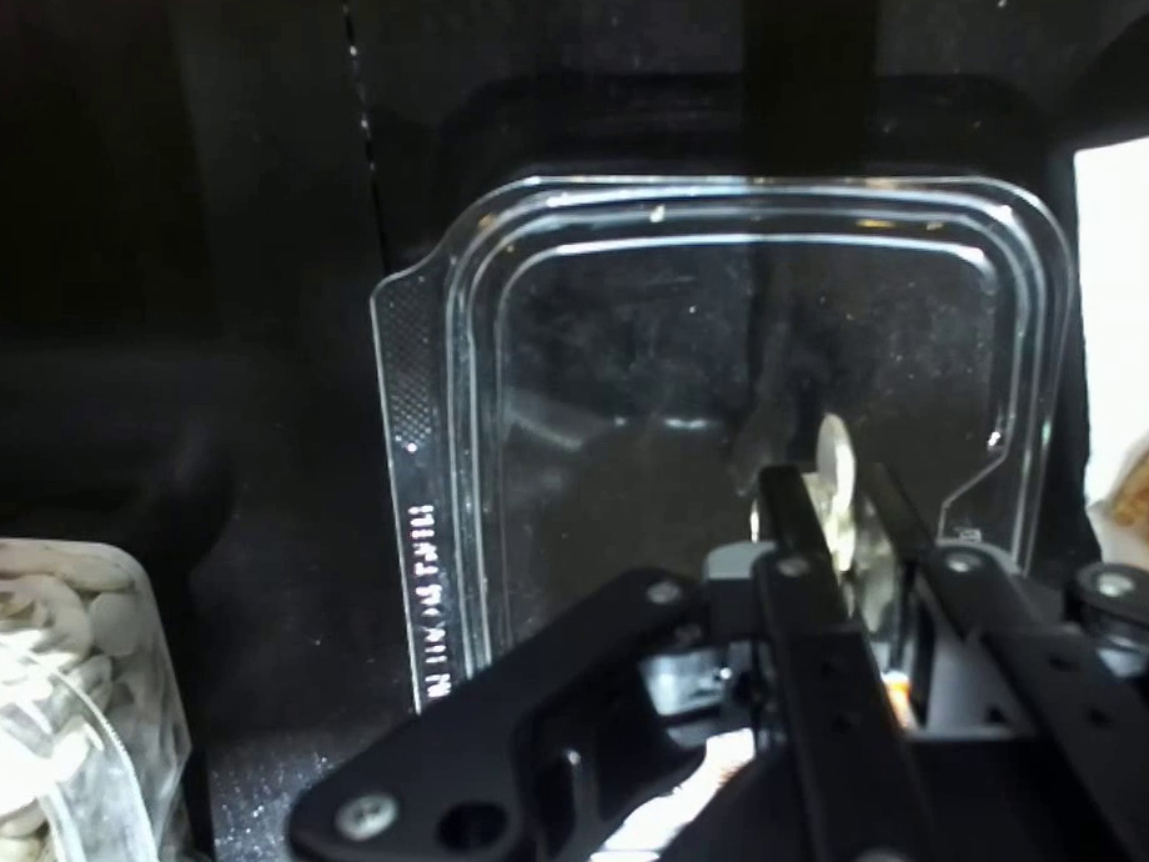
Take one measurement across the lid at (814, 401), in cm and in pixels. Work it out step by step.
Real span ≈ 14.4 cm
Edges: (388, 451), (1057, 374)
Span in the image = √((1057 - 388)² + (451 - 374)²) = 673 px
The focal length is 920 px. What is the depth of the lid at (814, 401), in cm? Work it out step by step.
Depth = focal length · real span / span in the image = 920 · 14.4 / 673 = 19.7 cm
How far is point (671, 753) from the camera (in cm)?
12.2
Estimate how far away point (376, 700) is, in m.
0.215
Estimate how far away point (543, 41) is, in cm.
16.8
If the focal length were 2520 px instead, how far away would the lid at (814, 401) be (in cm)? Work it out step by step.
Depth = focal length · real span / span in the image = 2520 · 14.4 / 673 = 53.9 cm
